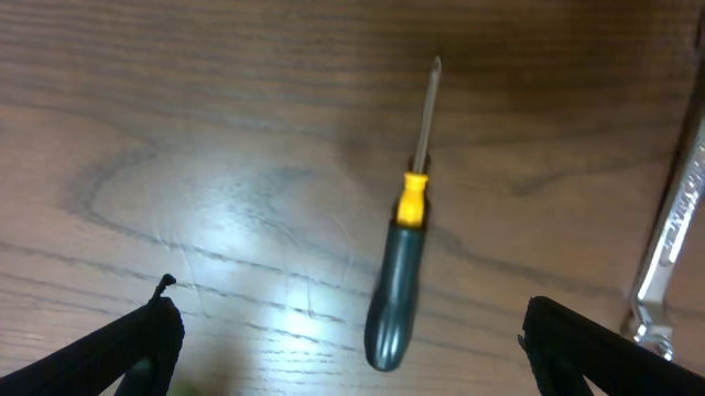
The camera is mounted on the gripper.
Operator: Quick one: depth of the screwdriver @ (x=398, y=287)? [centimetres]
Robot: 16.6 cm
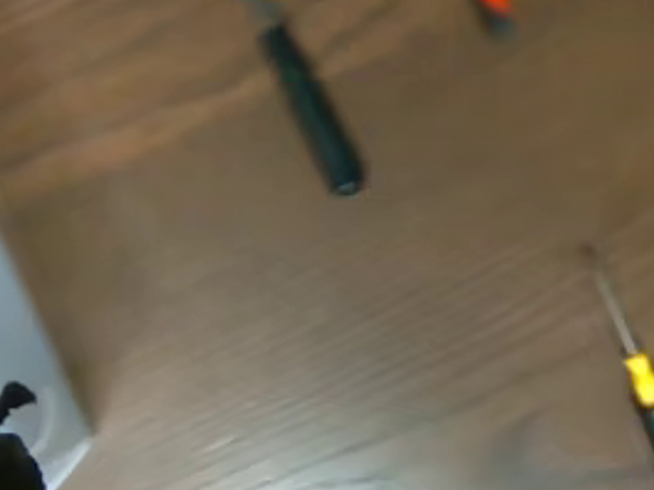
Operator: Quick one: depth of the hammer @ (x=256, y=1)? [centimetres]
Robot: 37.0 cm
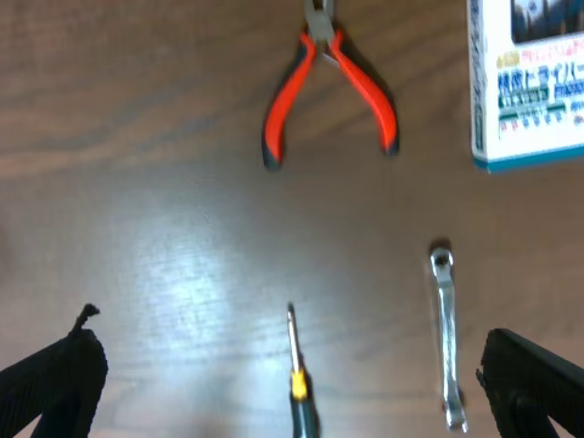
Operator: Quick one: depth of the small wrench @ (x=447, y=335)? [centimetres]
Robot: 30.0 cm
